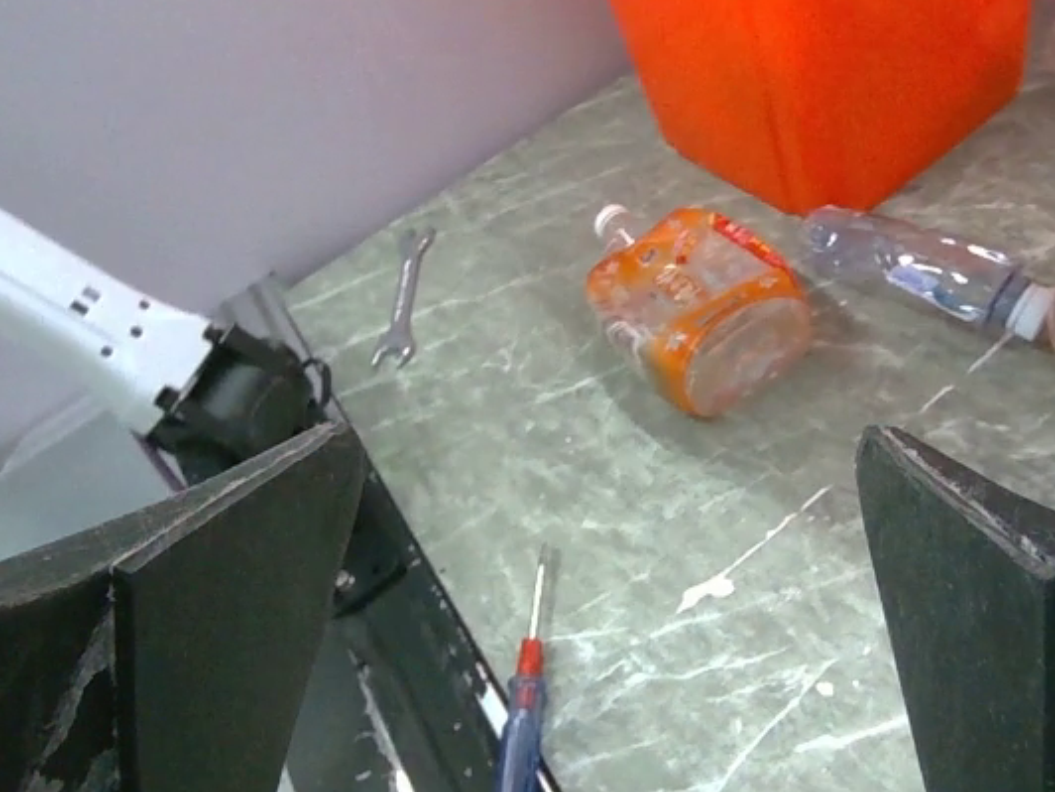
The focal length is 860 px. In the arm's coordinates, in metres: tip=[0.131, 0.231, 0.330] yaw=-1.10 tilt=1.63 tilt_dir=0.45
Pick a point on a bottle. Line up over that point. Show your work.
Bottle: at (693, 290)
Spot straight below the gripper: below the picture
Offset right in the picture ~ -0.043 m
Offset up in the picture ~ 0.329 m
Picture right, in the arm's axes = (cos(yaw), sin(yaw)) = (cos(-1.10), sin(-1.10)) = (0.454, -0.891)
Picture up, in the arm's axes = (-sin(yaw), cos(yaw)) = (0.891, 0.454)
Move = offset right * picture right + offset up * picture up = -0.043 * (0.454, -0.891) + 0.329 * (0.891, 0.454) = (0.274, 0.188) m
New position = tip + move = (0.131, 0.231) + (0.274, 0.188) = (0.405, 0.419) m
Distance to move = sqrt(0.274**2 + 0.188**2) = 0.332 m
Lined up before moving (within 0.02 m)? 0.332 >= 0.02, so no
